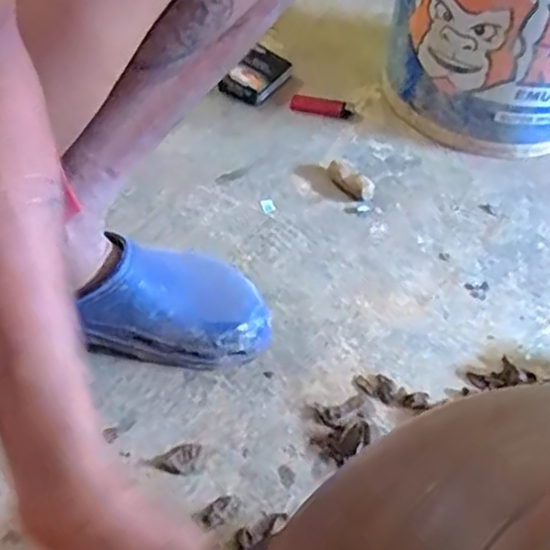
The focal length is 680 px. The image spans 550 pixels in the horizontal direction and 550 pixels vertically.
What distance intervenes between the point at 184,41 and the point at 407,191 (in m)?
0.380

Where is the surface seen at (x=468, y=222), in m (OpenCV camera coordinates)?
(0.212, -0.058, 0.739)

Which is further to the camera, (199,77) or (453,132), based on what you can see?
(453,132)

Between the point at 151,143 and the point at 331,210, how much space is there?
0.823ft

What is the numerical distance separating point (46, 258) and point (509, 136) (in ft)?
1.926

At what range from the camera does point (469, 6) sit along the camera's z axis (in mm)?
696

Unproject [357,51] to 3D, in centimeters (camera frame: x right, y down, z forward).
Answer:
(12.7, -34.5, 103.2)

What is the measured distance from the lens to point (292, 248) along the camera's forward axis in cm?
69.4

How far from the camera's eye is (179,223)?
708 millimetres

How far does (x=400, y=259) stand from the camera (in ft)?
2.286

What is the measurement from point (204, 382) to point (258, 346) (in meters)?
0.057

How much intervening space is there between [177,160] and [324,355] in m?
0.303

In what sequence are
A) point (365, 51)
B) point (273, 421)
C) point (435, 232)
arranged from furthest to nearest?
point (365, 51)
point (435, 232)
point (273, 421)

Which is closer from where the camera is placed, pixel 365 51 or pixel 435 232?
pixel 435 232

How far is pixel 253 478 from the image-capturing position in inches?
21.17

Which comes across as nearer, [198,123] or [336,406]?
[336,406]

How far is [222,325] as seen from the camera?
0.568 m

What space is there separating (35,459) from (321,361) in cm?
30.1

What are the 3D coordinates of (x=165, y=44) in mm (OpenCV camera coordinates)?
(-74, -157, 457)

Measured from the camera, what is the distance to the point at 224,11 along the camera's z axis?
450 mm

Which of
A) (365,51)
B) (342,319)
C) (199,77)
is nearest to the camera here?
(199,77)

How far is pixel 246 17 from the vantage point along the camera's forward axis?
463mm

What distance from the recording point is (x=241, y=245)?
2.292ft
